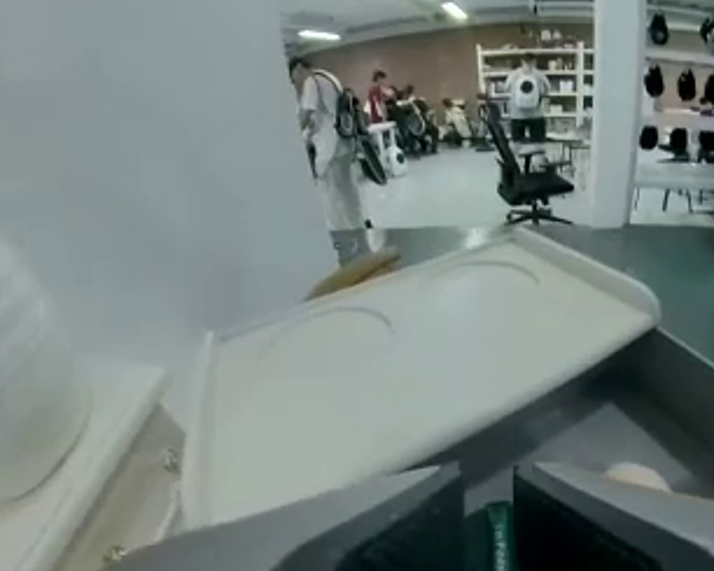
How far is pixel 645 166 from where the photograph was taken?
1911 millimetres

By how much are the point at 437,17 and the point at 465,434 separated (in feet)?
17.335

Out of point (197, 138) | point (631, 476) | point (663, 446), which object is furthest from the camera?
point (197, 138)

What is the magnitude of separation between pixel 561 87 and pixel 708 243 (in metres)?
3.121

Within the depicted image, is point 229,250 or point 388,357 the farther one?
point 229,250

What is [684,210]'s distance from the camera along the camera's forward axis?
198.8 cm

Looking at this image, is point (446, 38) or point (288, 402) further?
point (446, 38)

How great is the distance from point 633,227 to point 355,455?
2.619 m

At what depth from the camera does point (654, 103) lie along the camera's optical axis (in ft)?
5.825

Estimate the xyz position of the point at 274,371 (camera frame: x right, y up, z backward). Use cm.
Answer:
(-4.5, -4.5, -19.2)

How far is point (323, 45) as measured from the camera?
4.672 m

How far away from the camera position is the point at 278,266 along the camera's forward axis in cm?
52.5

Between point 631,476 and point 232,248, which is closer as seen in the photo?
point 631,476

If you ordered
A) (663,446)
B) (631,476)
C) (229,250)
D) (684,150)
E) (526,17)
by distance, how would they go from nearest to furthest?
(631,476) → (663,446) → (229,250) → (684,150) → (526,17)

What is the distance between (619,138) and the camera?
167.7 centimetres

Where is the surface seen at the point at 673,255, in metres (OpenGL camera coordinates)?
(1.786, 0.199, -1.477)

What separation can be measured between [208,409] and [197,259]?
25.5 centimetres

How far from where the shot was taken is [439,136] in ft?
15.010

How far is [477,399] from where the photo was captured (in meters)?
0.139

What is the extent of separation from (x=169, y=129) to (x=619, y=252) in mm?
2168

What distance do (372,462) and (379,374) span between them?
0.161ft

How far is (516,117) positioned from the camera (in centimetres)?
309.8

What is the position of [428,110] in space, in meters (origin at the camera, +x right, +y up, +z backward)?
(0.854, 2.400, -4.486)
